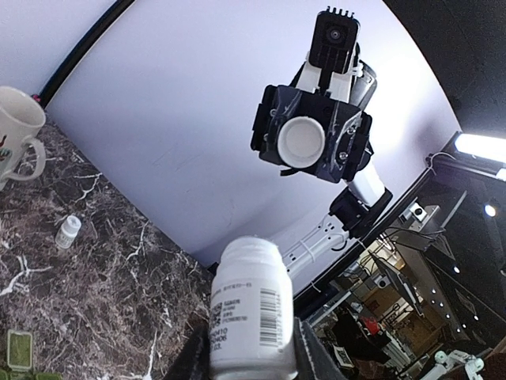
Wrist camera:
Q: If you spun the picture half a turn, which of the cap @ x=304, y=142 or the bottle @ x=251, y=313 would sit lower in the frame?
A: The cap.
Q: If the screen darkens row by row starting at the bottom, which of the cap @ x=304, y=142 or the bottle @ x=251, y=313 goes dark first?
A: The bottle.
